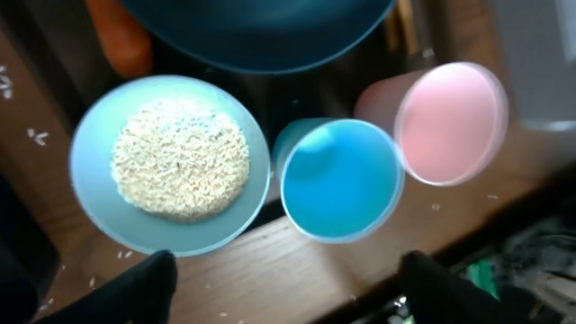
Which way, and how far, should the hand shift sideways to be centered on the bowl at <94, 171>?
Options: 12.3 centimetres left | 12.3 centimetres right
12.3 centimetres left
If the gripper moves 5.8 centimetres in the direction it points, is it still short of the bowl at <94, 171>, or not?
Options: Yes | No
Yes
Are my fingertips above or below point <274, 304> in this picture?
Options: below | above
above
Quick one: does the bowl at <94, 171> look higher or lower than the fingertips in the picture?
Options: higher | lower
higher
